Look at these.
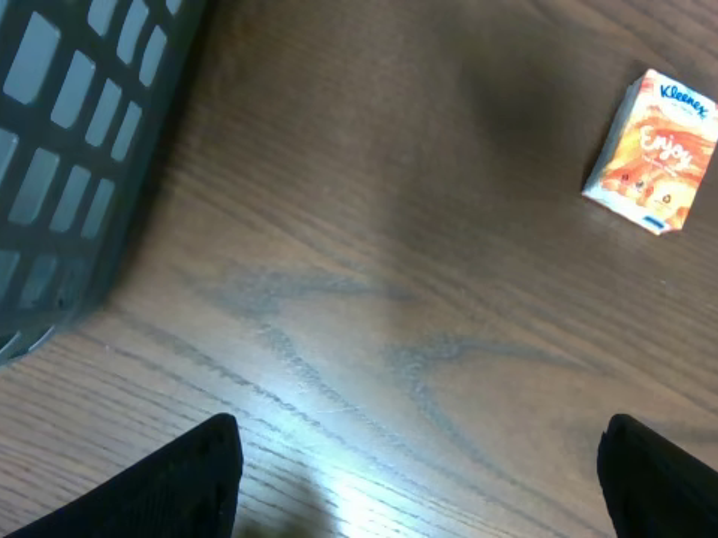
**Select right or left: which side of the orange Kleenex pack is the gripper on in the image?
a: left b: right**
a

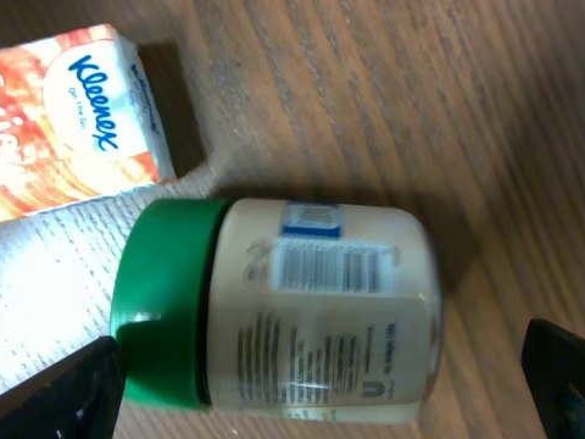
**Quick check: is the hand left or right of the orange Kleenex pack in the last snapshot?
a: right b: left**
a

